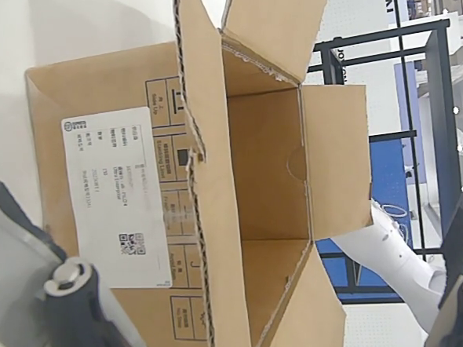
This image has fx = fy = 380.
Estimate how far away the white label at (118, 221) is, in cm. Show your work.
True span ~ 12.7 cm
Endpoints: (104, 112), (127, 288)
Span in the image = sqrt((127 - 104)**2 + (288 - 112)**2) = 177 px
Depth = focal length * true span / span in the image = 380 * 12.7 / 177 = 27.3 cm
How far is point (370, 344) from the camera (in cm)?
341.8
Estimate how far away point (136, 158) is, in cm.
26.0
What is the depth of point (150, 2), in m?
0.454
